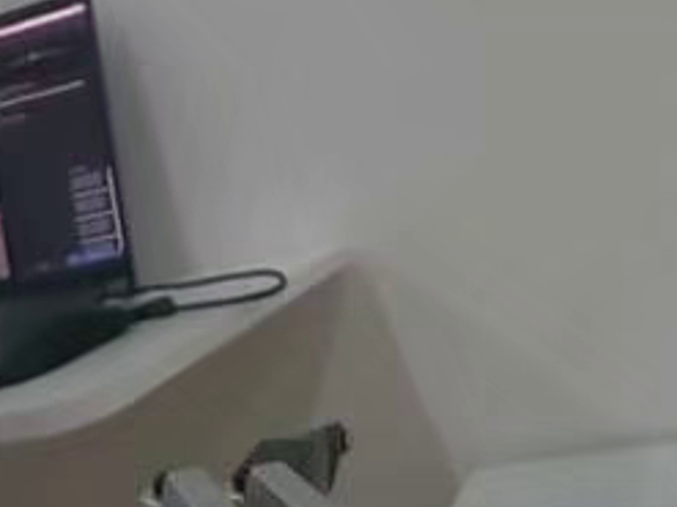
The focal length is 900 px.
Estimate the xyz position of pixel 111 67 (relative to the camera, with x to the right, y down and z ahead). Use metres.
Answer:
(-0.192, -0.162, 0.817)

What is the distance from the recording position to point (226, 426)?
83.9cm

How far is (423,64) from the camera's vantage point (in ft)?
2.313

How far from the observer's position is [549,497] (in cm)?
65.1

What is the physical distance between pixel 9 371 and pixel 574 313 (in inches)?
15.68

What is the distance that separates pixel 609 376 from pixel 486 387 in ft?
0.335

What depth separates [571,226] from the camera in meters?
0.682

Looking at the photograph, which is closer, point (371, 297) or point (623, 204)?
point (623, 204)

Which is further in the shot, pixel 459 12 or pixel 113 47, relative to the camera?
pixel 113 47

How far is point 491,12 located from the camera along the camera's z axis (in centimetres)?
67.6

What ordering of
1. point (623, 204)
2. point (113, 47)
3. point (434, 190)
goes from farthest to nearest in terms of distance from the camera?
point (113, 47), point (434, 190), point (623, 204)

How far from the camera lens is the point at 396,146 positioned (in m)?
0.727

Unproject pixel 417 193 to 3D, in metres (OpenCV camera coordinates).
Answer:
(0.066, -0.049, 0.727)

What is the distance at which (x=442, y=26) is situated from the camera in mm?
693

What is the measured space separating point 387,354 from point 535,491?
0.171m

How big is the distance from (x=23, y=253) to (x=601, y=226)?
1.630 ft

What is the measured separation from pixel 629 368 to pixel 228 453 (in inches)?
14.52

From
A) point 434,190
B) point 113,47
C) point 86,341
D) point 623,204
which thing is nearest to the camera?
point 86,341

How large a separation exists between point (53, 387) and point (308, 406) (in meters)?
0.328

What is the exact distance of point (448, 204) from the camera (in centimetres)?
71.9

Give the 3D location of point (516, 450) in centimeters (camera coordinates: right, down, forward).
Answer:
(14.8, 16.2, 73.5)

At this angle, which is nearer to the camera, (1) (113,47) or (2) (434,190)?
(2) (434,190)

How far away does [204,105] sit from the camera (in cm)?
78.9
